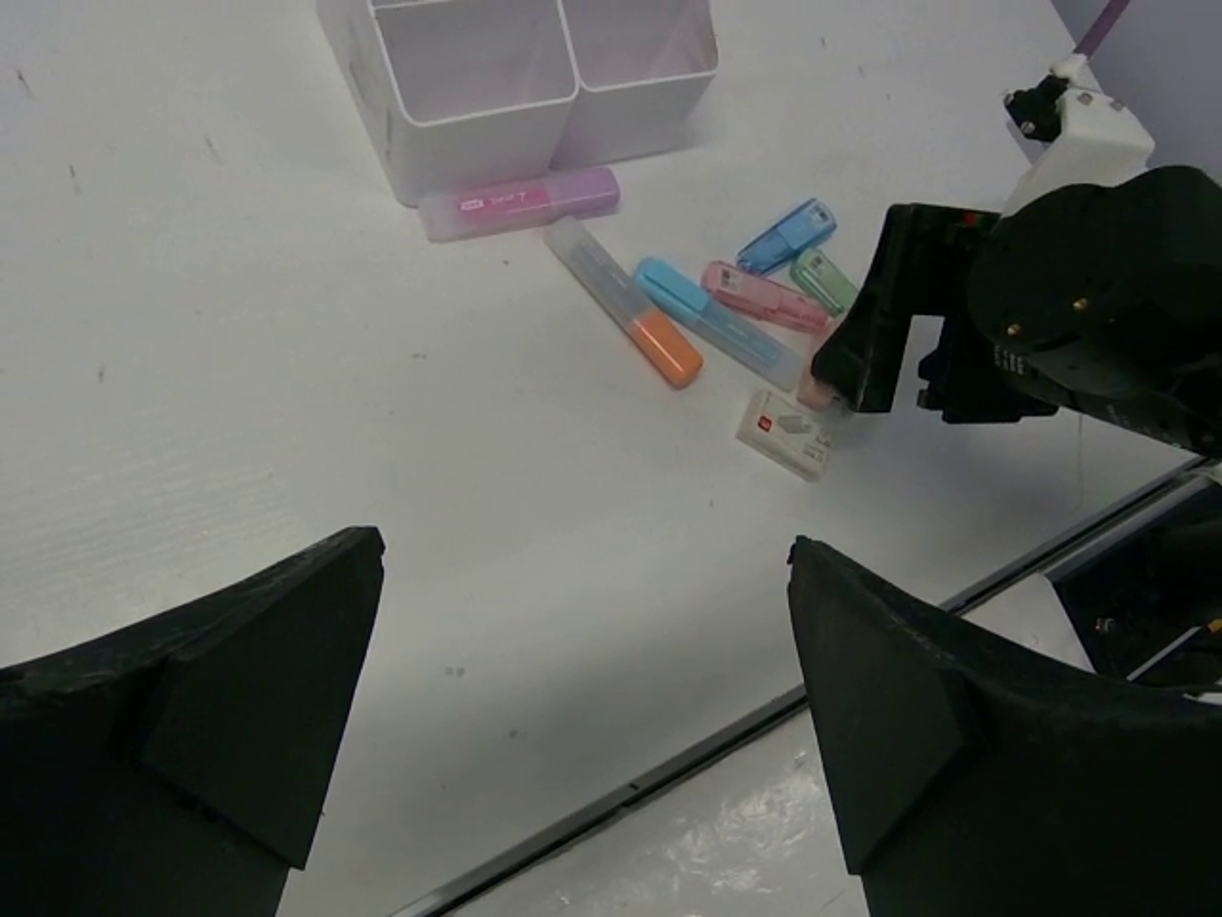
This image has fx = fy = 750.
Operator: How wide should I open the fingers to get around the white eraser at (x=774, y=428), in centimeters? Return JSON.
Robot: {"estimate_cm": 3.6}
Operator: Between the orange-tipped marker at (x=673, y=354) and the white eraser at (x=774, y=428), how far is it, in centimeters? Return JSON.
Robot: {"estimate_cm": 7.2}
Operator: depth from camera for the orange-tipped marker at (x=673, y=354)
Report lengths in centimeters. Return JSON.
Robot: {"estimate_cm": 42.2}
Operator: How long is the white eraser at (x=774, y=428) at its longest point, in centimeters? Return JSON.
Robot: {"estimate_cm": 5.5}
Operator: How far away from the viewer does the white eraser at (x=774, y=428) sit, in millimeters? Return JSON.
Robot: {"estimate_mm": 430}
